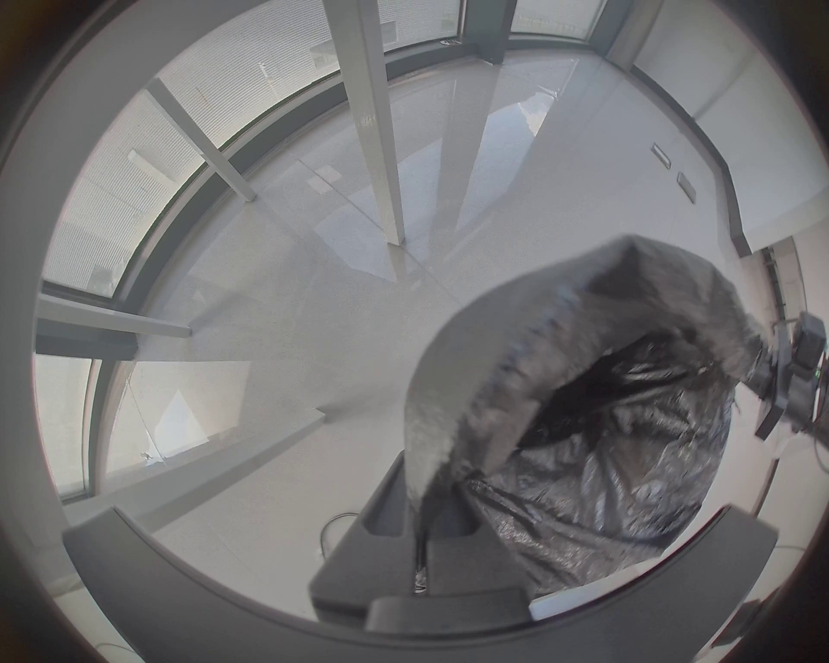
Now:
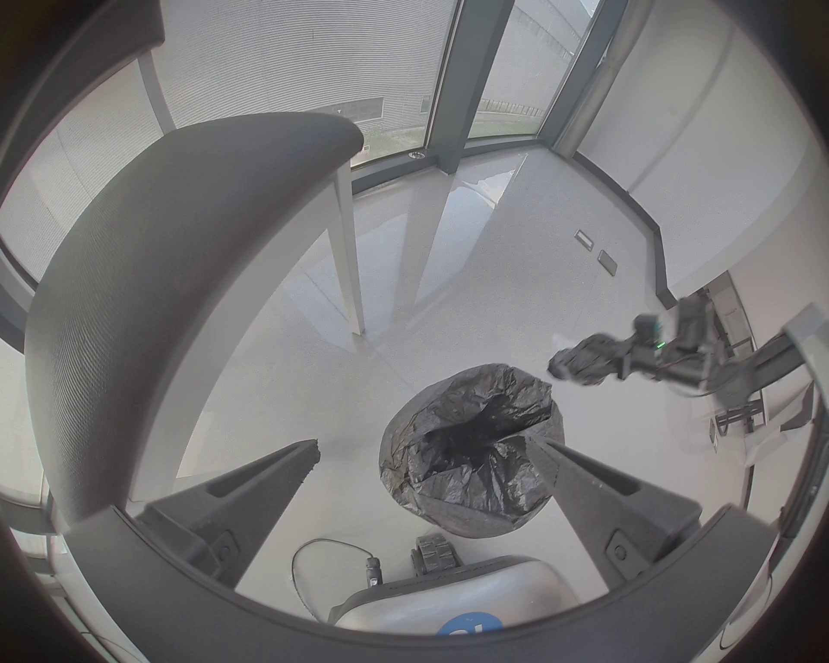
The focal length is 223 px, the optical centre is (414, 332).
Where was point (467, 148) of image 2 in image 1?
[512, 40]
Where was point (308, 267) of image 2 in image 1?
[323, 172]
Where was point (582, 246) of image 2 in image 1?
[660, 162]
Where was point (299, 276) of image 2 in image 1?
[312, 184]
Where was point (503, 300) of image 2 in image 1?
[583, 207]
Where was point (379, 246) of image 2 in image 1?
[416, 138]
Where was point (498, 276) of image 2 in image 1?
[574, 177]
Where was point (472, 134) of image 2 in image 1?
[514, 27]
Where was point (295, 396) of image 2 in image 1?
[315, 335]
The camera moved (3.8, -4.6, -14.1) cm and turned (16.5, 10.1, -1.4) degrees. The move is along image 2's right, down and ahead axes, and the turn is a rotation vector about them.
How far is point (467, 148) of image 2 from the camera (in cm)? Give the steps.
In image 1: (512, 40)
Lens distortion: too large to triangulate
Estimated depth ≈ 93.2 cm
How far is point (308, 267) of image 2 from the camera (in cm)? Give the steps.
In image 1: (323, 172)
Lens distortion: too large to triangulate
Estimated depth ≈ 58.1 cm
